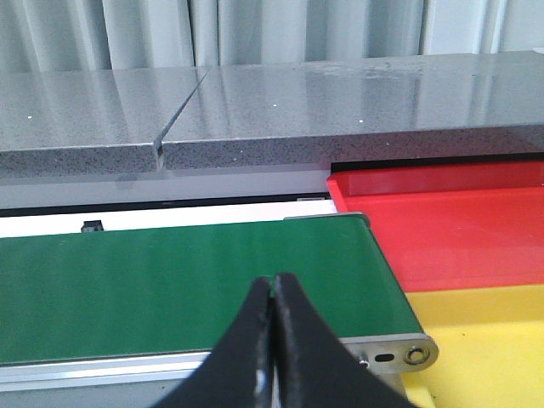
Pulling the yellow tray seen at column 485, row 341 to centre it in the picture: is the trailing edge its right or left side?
Right
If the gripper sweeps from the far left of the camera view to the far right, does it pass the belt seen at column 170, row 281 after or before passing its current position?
Before
